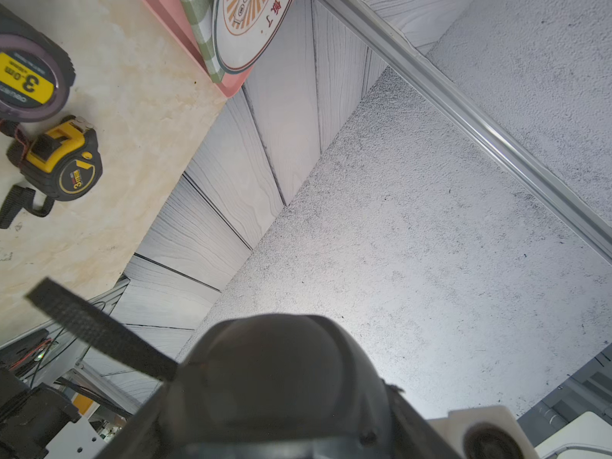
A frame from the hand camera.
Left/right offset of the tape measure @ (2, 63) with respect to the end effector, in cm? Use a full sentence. The arm's lateral step to align the jaws with the tape measure @ (2, 63) is 15.6 centimetres to the left.
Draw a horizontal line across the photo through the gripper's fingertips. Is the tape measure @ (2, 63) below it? No.
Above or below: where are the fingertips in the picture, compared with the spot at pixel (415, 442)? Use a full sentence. In the picture, the fingertips are above the spot at pixel (415, 442).
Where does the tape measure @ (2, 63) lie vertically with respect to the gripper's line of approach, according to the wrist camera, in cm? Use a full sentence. The tool-frame vertical offset from the gripper line to the tape measure @ (2, 63) comes out to 10.9 centimetres up.
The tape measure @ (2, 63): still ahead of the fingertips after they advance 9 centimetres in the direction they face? Yes
